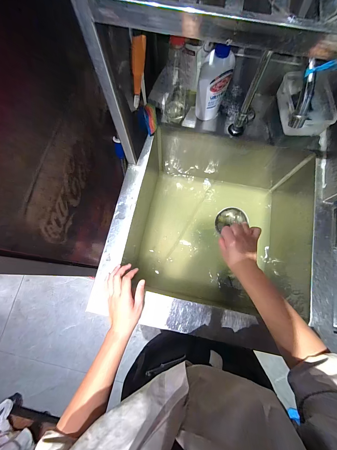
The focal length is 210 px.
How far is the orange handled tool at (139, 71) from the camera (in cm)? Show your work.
Edge pixels: (137, 35), (137, 108)
Real span across the view ≈ 13.7 cm
Apparent span = 108 - 35 = 73 px
Depth = focal length · real span / apparent span = 210 · 13.7 / 73 = 39.4 cm
